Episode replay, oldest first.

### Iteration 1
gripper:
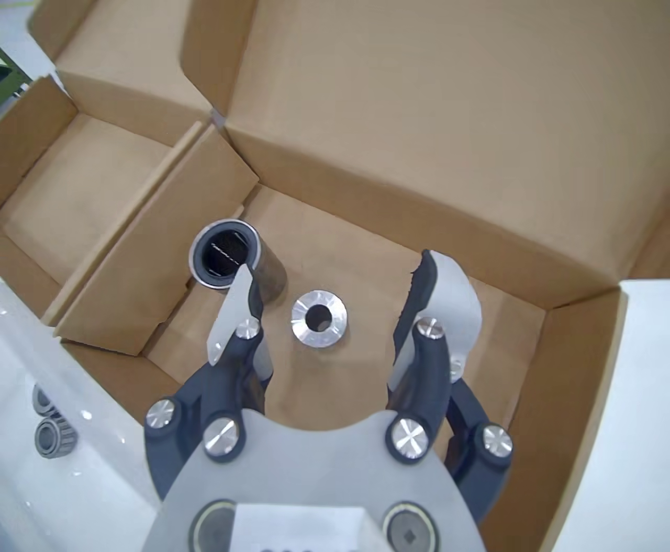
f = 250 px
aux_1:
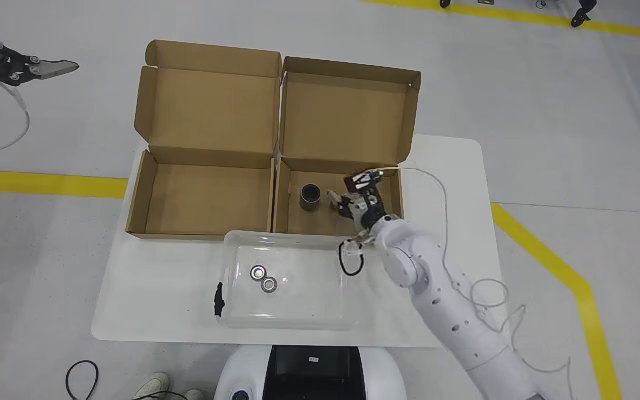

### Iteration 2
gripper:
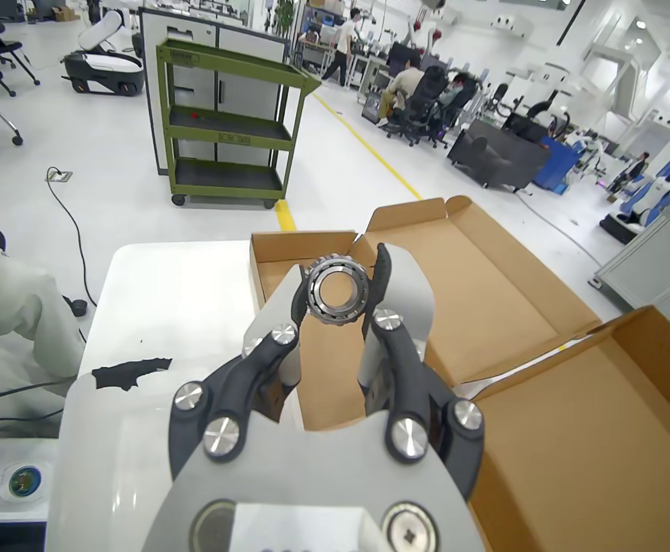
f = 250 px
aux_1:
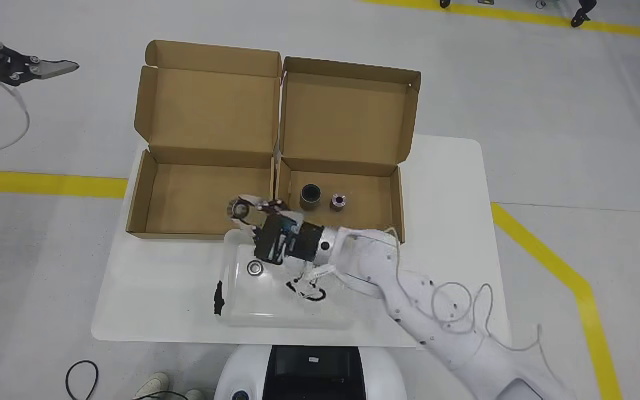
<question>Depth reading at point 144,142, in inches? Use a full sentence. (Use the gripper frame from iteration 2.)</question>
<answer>Point 144,142 appears at a camera distance of 70in.</answer>
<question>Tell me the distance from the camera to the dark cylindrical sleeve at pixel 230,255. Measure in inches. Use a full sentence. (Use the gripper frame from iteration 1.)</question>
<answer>The dark cylindrical sleeve at pixel 230,255 is at a depth of 7in.</answer>
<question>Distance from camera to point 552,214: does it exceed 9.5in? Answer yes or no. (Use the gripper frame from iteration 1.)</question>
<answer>No</answer>
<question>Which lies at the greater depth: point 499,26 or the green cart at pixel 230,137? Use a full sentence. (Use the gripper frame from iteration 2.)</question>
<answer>Comparing point 499,26 with the green cart at pixel 230,137, the object at greater depth is point 499,26.</answer>
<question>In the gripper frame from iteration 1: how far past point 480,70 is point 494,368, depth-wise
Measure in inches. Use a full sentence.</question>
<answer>The depth gap between point 480,70 and the farther point 494,368 is 2in.</answer>
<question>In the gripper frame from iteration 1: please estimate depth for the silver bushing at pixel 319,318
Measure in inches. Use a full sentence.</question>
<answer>The depth of the silver bushing at pixel 319,318 is 8in.</answer>
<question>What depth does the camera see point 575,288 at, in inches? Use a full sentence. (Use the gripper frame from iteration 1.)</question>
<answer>The camera is separated from point 575,288 by 6in.</answer>
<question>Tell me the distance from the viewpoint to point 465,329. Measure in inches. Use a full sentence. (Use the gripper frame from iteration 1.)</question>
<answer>The camera sees point 465,329 at a depth of 3in.</answer>
